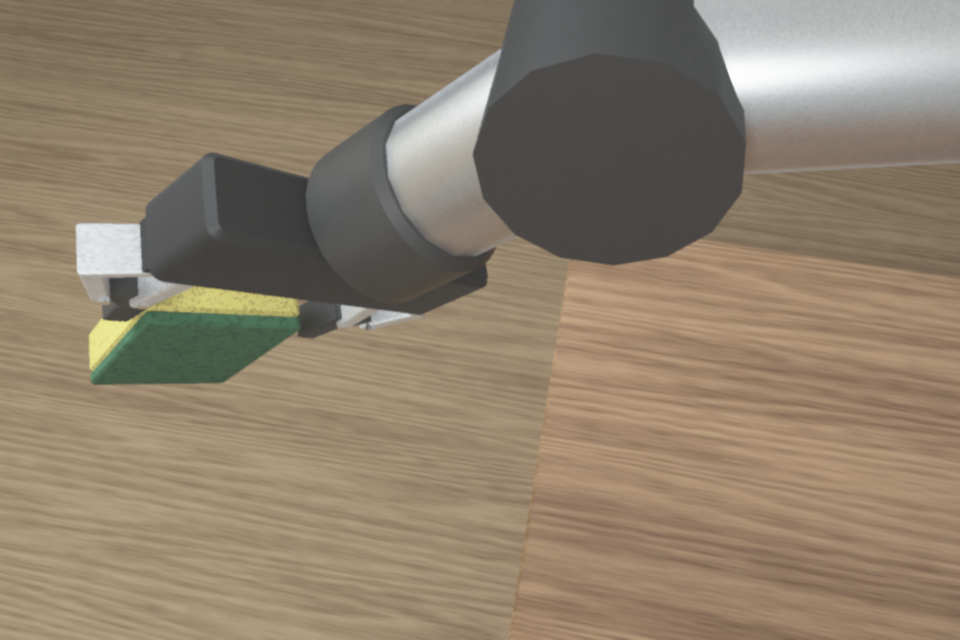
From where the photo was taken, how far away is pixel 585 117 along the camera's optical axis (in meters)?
0.190

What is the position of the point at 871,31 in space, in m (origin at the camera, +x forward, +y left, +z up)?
(0.184, -0.092, 0.068)

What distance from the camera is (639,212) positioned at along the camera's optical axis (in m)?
0.211

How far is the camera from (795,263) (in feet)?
1.957

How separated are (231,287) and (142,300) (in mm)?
42

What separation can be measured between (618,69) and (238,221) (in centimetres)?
13.4

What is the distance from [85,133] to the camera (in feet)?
6.125

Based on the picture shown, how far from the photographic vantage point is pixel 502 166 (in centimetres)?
20.6

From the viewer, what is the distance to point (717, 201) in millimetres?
203

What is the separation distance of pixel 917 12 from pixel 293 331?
0.891ft

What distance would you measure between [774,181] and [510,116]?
1.786 meters

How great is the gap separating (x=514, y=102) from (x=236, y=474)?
1258 mm

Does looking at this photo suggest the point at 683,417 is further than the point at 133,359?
Yes

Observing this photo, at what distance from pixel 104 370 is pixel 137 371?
15mm

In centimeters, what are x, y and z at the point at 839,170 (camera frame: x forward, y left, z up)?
(185.3, -84.9, 35.3)

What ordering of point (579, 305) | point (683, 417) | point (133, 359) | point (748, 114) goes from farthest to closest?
1. point (579, 305)
2. point (683, 417)
3. point (133, 359)
4. point (748, 114)

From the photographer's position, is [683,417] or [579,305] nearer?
[683,417]

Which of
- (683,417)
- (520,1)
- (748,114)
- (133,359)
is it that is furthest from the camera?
(683,417)

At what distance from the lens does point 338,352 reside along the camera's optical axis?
58.81 inches

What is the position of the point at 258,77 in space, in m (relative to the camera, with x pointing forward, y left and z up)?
(2.020, 0.570, 0.624)

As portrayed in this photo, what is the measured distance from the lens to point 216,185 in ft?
0.818

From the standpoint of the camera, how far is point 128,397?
142.1 cm

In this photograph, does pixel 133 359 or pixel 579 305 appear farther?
pixel 579 305
